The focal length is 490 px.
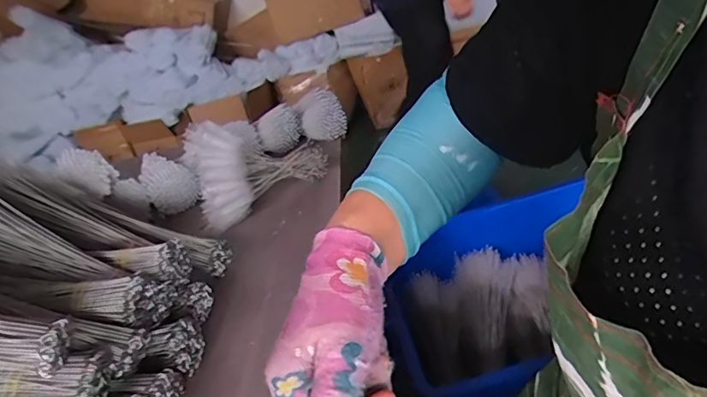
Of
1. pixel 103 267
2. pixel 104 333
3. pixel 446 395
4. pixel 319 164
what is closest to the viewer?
pixel 104 333

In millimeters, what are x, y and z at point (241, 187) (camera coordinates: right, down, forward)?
(-163, -16, 722)

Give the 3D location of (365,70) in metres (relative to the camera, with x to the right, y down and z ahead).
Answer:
(0.063, -0.653, 2.520)

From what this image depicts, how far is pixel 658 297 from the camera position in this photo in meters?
0.216

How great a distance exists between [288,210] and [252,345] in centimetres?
28.9

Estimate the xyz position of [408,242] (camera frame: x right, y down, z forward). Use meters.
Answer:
(0.038, 0.030, 0.341)

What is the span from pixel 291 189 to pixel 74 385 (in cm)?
45.1

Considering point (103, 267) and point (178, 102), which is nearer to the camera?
point (103, 267)

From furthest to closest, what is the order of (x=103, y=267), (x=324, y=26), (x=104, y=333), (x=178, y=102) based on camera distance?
(x=178, y=102)
(x=324, y=26)
(x=103, y=267)
(x=104, y=333)

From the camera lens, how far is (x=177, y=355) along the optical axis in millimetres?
450

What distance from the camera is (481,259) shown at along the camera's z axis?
2.994 ft

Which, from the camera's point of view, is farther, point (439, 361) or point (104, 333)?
point (439, 361)

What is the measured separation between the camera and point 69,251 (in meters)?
0.515

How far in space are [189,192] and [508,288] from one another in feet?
1.956

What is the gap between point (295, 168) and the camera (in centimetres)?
77.1

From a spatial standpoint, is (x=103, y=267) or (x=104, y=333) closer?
(x=104, y=333)

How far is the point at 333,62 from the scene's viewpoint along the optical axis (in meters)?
2.515

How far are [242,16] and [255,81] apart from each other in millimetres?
378

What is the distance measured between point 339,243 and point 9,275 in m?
0.372

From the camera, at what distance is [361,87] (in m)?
2.580

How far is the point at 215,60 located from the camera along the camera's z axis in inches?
94.82

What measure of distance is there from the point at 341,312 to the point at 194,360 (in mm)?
265

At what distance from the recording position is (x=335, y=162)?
2.687ft
